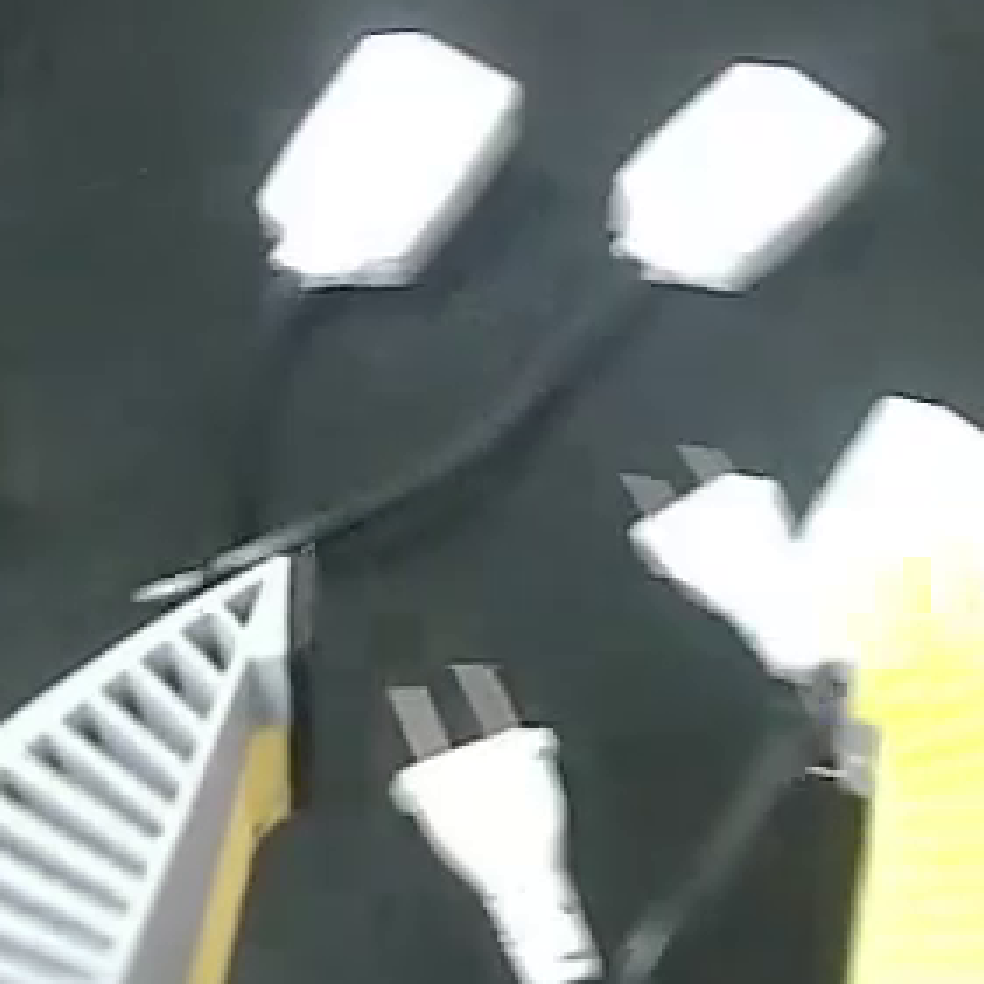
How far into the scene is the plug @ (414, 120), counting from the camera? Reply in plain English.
The plug @ (414, 120) lies at roughly 12.6 inches from the camera.
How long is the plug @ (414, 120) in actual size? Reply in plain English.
From one end to the other, the plug @ (414, 120) is roughly 2.4 inches.
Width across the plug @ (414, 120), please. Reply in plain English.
The true width of the plug @ (414, 120) is 1.5 inches.
